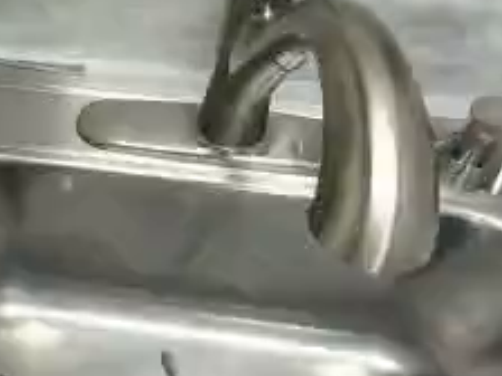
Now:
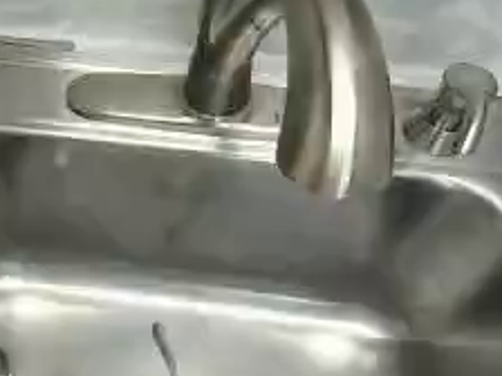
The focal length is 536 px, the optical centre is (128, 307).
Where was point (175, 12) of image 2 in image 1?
[191, 38]
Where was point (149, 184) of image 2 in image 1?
[161, 215]
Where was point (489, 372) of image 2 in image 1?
out of view
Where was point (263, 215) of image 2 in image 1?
[278, 247]
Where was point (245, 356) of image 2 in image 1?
out of view
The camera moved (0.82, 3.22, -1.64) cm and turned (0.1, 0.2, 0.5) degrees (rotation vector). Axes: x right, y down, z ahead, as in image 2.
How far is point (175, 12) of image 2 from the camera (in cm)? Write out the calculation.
In image 1: (191, 38)
Lens distortion: small
Corrected for the turn = (191, 38) rotated by (-0.1, -0.2, -0.5) degrees = (187, 39)
Shift in y = 39 - 12 = 27 px
Pixels from centre = 39 - 307 = -268 px
Depth = (focal length * move down - pixels from centre * move ahead) / shift = (536 * 3.22 - (-268) * (-1.64)) / 27 = (1725.92 - 439.52) / 27 = 1286.4 / 27 = 47.6 cm
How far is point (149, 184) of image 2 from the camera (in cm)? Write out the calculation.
In image 1: (161, 215)
Lens distortion: small
Corrected for the turn = (161, 215) rotated by (-0.1, -0.2, -0.5) degrees = (158, 216)
Shift in y = 216 - 184 = 32 px
Pixels from centre = 216 - 307 = -91 px
Depth = (focal length * move down - pixels from centre * move ahead) / shift = (536 * 3.22 - (-91) * (-1.64)) / 32 = (1725.92 - 149.24) / 32 = 1576.68 / 32 = 49.3 cm
